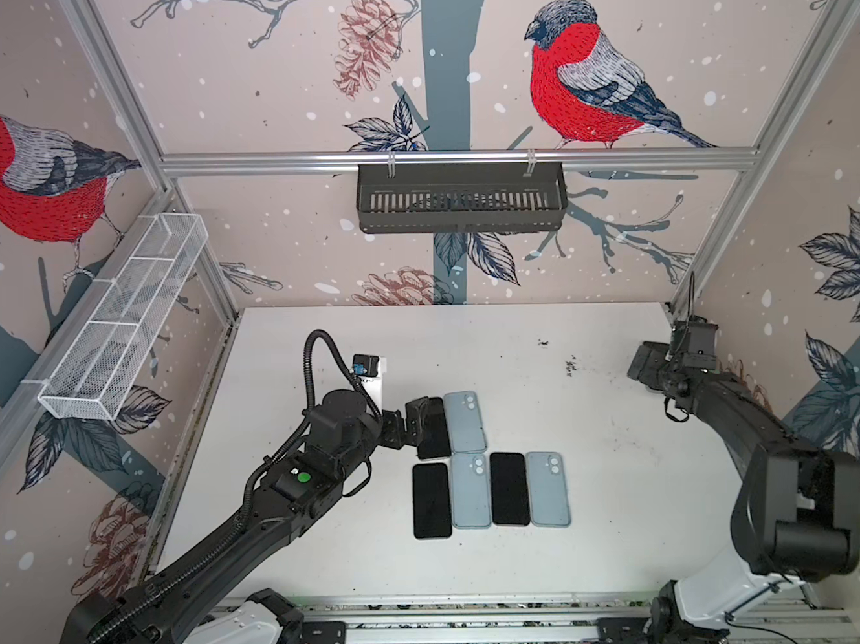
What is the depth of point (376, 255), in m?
1.173
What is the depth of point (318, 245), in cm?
114.9
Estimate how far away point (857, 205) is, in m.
0.737
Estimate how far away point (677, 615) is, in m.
0.648
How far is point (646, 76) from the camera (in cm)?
87.6
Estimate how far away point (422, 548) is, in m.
0.854
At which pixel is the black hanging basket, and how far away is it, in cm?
(417, 198), 110.2 cm
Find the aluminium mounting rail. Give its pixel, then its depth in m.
(458, 640), 0.764 m
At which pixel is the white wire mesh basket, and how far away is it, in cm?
(90, 381), 71.2 cm
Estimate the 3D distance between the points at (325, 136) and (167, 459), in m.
0.756
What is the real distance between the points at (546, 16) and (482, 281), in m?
0.591
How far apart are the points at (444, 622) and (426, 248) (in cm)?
80.8
